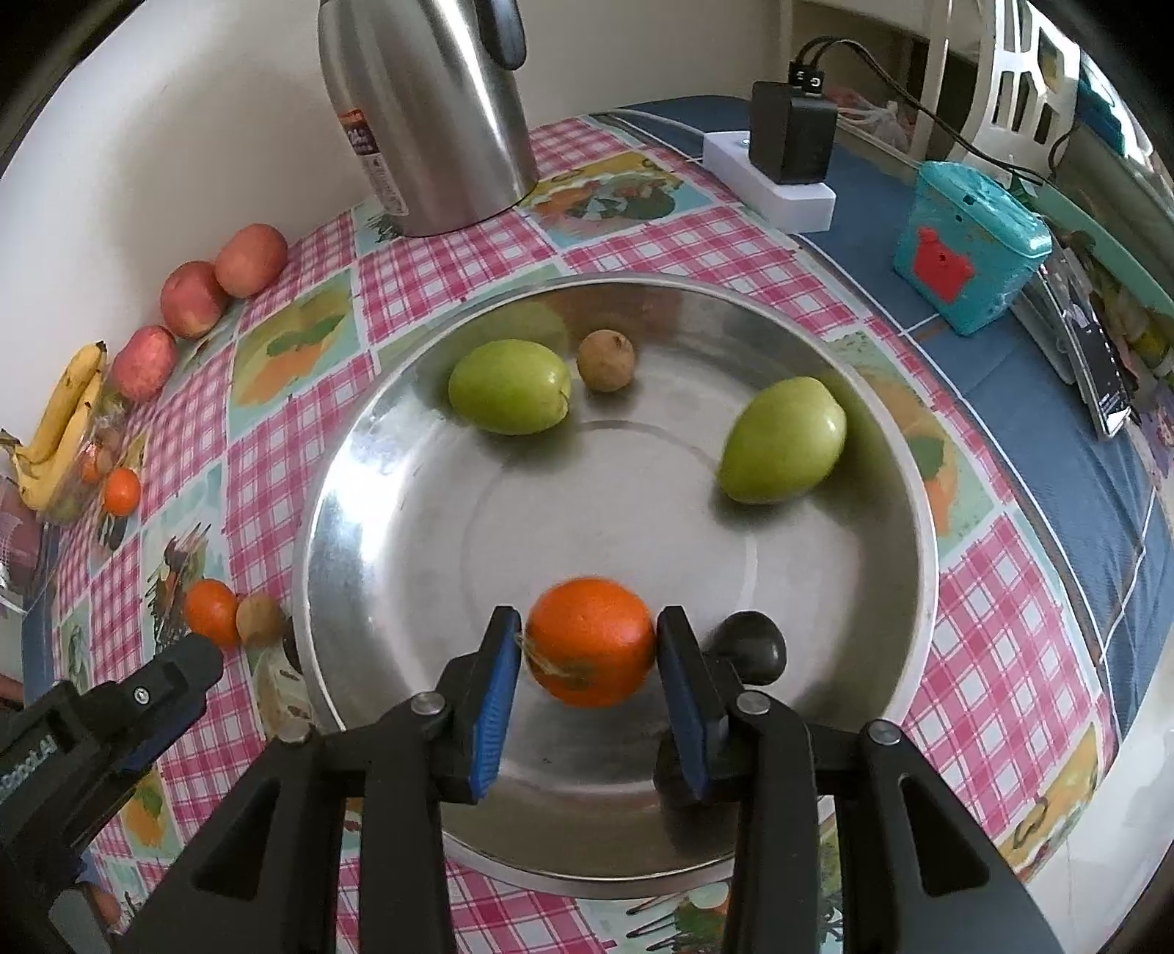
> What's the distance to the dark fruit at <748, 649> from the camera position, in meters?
0.127m
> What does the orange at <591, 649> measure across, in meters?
0.032m
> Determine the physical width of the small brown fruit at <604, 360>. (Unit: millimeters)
25mm
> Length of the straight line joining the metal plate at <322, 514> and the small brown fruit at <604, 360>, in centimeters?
12.9cm
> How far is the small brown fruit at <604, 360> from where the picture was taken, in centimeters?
17.5cm
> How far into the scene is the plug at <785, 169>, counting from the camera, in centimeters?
19.3cm
